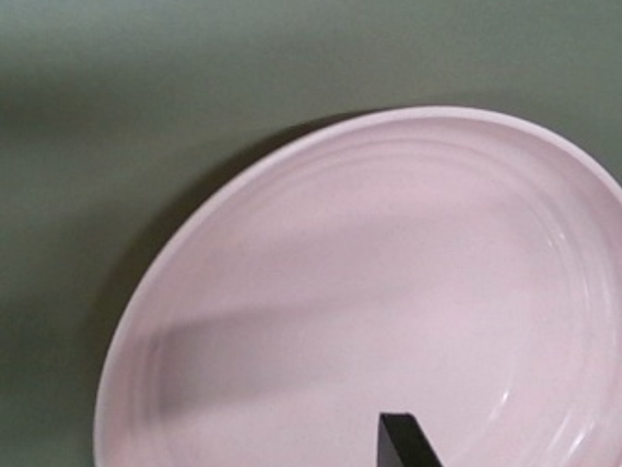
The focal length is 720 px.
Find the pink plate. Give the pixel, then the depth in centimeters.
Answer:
(393,338), 26.2 centimeters

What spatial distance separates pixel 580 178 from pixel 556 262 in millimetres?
38

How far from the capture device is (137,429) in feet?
0.757

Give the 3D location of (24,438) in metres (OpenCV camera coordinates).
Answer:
(-0.093, 0.066, 0.229)

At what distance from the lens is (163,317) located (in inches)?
8.83

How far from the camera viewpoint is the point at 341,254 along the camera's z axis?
0.798 ft

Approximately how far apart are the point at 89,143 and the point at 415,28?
10.8 centimetres

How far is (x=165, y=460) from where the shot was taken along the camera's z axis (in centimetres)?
24.3

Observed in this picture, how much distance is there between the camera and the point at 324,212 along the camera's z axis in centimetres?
23.6

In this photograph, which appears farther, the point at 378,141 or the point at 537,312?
the point at 537,312

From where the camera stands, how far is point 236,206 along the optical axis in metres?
0.218

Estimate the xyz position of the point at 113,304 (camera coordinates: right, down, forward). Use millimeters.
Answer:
(-62, 23, 224)

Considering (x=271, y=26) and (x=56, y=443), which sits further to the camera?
(x=56, y=443)

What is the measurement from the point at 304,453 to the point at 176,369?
6.0cm

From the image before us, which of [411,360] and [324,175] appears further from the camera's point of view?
[411,360]

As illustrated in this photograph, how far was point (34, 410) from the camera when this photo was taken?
0.227m

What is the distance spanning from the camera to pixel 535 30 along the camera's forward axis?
0.243 metres
